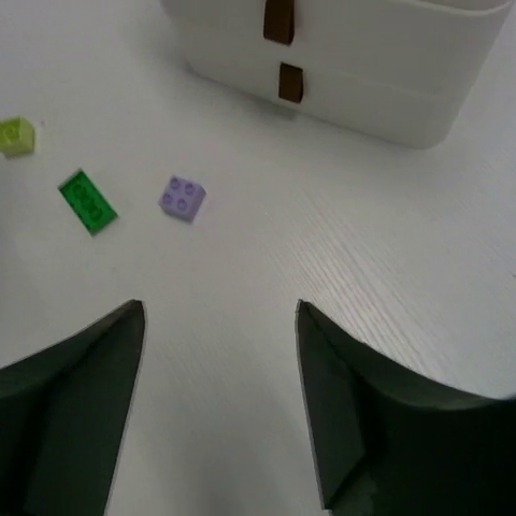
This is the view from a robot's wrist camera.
[request] How far the fingers are from the chunkier dark green brick at (88, 203)? A rough figure will do. Spell it out.
[reply] three hundred five millimetres
[request] For alignment with the light purple brick at (184, 196), would you move the gripper left or right?
[reply] left
[request] Please find the distance between the small green brick at (14, 131) and the gripper's fingertips. A rough figure will do. Spell it out.
[reply] four hundred two millimetres
[request] Still short of the light purple brick at (184, 196) after the jaws advance 400 millimetres straight ahead? Answer yes or no.
[reply] no
